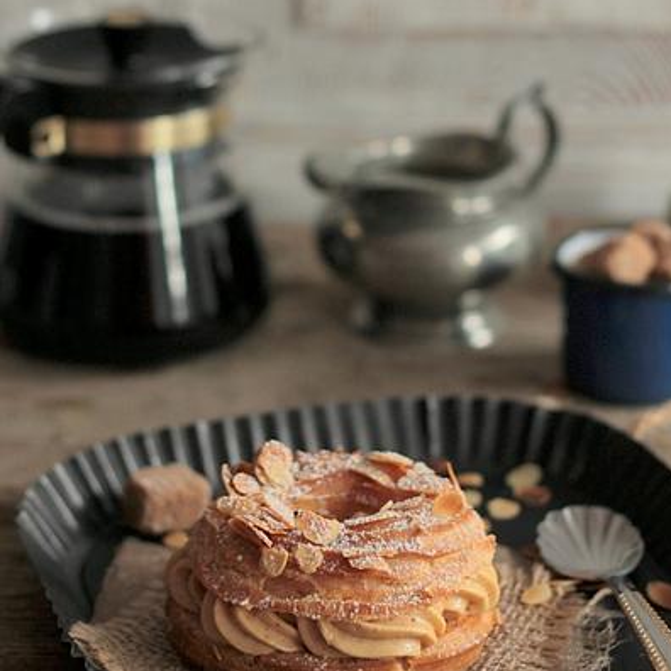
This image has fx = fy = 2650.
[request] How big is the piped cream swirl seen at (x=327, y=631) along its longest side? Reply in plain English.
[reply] 96 millimeters or so.
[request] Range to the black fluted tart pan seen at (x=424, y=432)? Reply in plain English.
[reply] Maybe 973 millimeters.
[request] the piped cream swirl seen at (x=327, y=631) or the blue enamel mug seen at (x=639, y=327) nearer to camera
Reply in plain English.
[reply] The piped cream swirl is in front.
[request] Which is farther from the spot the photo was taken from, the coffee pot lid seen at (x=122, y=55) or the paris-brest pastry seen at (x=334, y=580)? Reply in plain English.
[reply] The coffee pot lid, I'd say.
